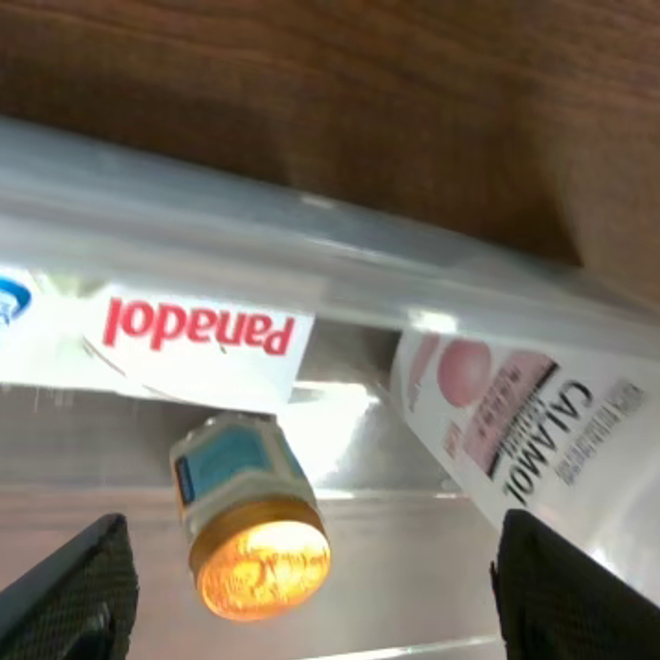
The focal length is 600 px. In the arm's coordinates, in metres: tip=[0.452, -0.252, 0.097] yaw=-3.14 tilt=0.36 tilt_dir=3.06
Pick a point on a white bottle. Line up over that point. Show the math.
White bottle: at (579, 436)
Going straight down, the gripper lands at: (225, 351)
Gap right in the image ≈ 0.070 m
Gap up in the image ≈ -0.009 m
Image right, in the arm's axes = (cos(yaw), sin(yaw)) = (cos(-3.14), sin(-3.14)) = (-1.000, -0.002)
Image up, in the arm's axes = (-sin(yaw), cos(yaw)) = (0.002, -1.000)
Move = gap right × image right + gap up × image up = 0.070 × (-1.000, -0.002) + (-0.009) × (0.002, -1.000) = (-0.070, 0.009) m
New position = tip + move = (0.452, -0.252) + (-0.070, 0.009) = (0.382, -0.243) m
Length of the move = √((-0.070)² + 0.009²) = 0.071 m
Lined up before the move (within 0.02 m)? 0.071 ≥ 0.02, so no
